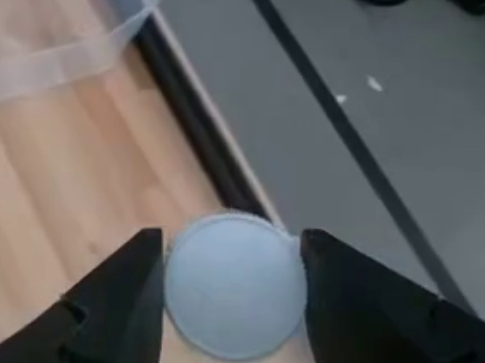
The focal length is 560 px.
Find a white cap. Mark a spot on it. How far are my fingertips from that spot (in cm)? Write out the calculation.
Where the fingertips would meet: pixel (240, 249), depth ≈ 10.9 cm
White cap: pixel (236, 281), depth ≈ 10.1 cm
Ahead = object depth - fingertip depth = 10.1 - 10.9 = -0.8 cm
Right of the fingertips ≈ -0.1 cm
Down from the fingertips ≈ 0.4 cm
Straight-line distance = √(ahead² + right² + down²) = √((-0.8)² + (-0.1)² + 0.4²) = 0.9 cm
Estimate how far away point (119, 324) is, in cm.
6.7
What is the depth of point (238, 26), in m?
1.761
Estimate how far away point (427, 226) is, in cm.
166.9
